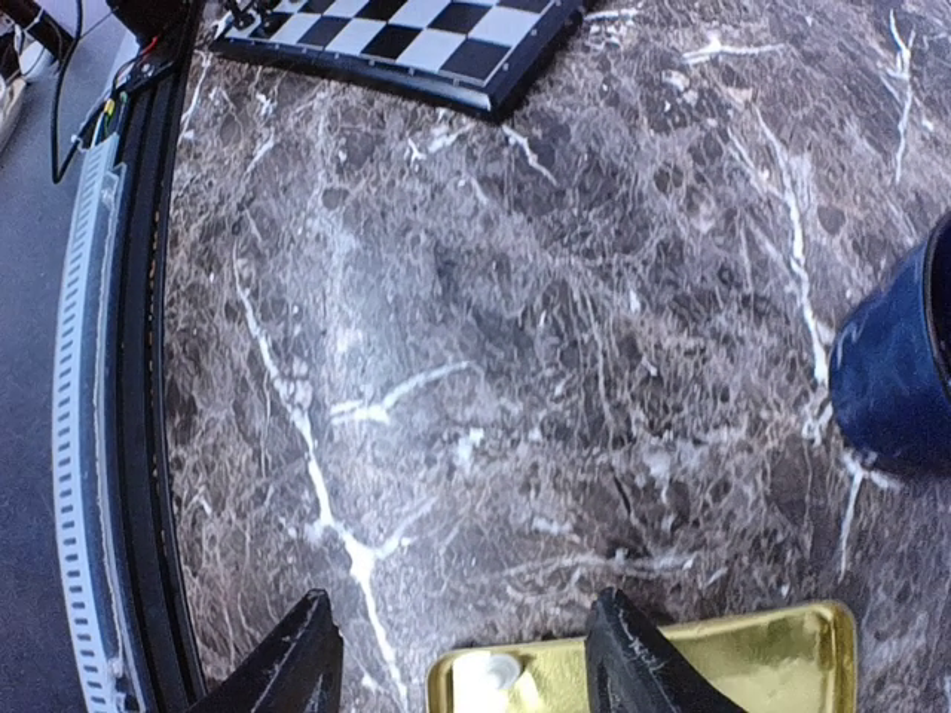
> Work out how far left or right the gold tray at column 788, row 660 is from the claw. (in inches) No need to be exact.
5 in right or so.
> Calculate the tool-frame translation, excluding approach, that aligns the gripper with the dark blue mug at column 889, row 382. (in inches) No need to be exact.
The gripper should go 5 in right and 1 in up.
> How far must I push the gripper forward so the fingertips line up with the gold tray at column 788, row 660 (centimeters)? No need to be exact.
Roughly 2 cm ahead of the tips.
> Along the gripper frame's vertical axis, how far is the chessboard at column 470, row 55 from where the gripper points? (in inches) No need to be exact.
The up/down move of the end effector in its own frame that lines it up with the chessboard at column 470, row 55 is 5 in up.
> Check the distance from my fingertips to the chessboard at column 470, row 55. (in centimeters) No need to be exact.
Around 27 cm to the chessboard at column 470, row 55.
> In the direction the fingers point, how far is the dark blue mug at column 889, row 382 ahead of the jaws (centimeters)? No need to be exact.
About 5 cm, forward only.
